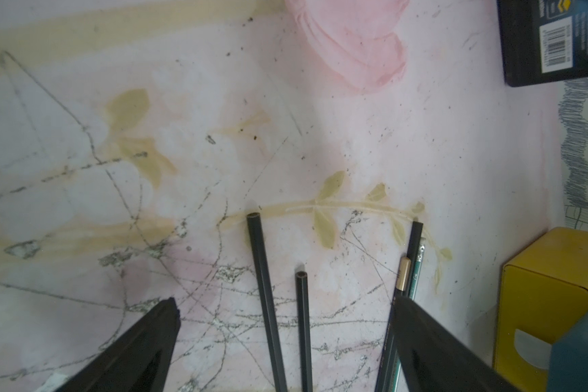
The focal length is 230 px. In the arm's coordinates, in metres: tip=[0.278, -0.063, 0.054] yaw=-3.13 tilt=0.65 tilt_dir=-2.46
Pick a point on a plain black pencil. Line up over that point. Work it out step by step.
Plain black pencil: pixel (254, 226)
Where the gripper would land: (250, 274)
Offset right in the picture ≈ 0.000 m
Offset up in the picture ≈ 0.027 m
Picture right, in the arm's axes = (cos(yaw), sin(yaw)) = (cos(-3.13), sin(-3.13)) = (-1.000, -0.012)
Picture up, in the arm's axes = (-sin(yaw), cos(yaw)) = (0.012, -1.000)
Move = offset right · picture right + offset up · picture up = 0.000 · (-1.000, -0.012) + 0.027 · (0.012, -1.000) = (0.000, -0.027) m
Goal = tip + move = (0.278, -0.063) + (0.000, -0.027) = (0.278, -0.090) m
Distance to move = √(0.000² + (-0.027)²) = 0.027 m
Lined up before the move (within 0.02 m)? 0.027 ≥ 0.02, so no
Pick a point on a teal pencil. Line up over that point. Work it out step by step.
Teal pencil: pixel (422, 242)
Where the gripper would land: (250, 274)
Offset right in the picture ≈ 0.167 m
Offset up in the picture ≈ -0.011 m, after correcting for the viewing angle (in raw pixels, the point is above the landing spot)
Picture right, in the arm's axes = (cos(yaw), sin(yaw)) = (cos(-3.13), sin(-3.13)) = (-1.000, -0.012)
Picture up, in the arm's axes = (-sin(yaw), cos(yaw)) = (0.012, -1.000)
Move = offset right · picture right + offset up · picture up = 0.167 · (-1.000, -0.012) + (-0.011) · (0.012, -1.000) = (-0.167, 0.009) m
Goal = tip + move = (0.278, -0.063) + (-0.167, 0.009) = (0.111, -0.054) m
Distance to move = √((-0.167)² + 0.009²) = 0.167 m
Lined up before the move (within 0.02 m)? 0.167 ≥ 0.02, so no
